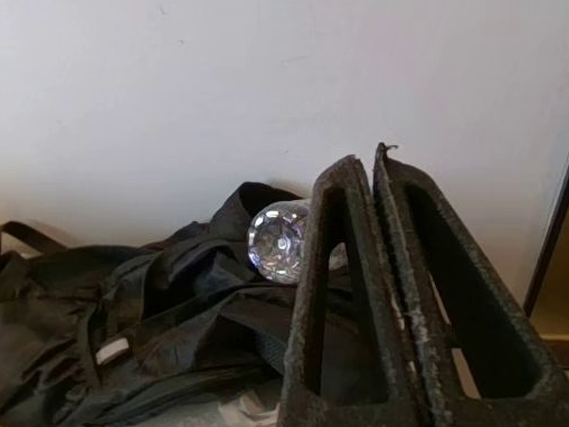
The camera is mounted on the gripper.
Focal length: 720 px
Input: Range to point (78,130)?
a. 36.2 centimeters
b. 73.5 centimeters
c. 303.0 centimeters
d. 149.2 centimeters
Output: b
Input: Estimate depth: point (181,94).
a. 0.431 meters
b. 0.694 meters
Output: b
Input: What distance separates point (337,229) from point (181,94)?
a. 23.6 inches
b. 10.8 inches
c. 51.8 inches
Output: a
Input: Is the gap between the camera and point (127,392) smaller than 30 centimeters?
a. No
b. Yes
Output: a
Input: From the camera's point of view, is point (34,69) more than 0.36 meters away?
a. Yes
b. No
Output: a
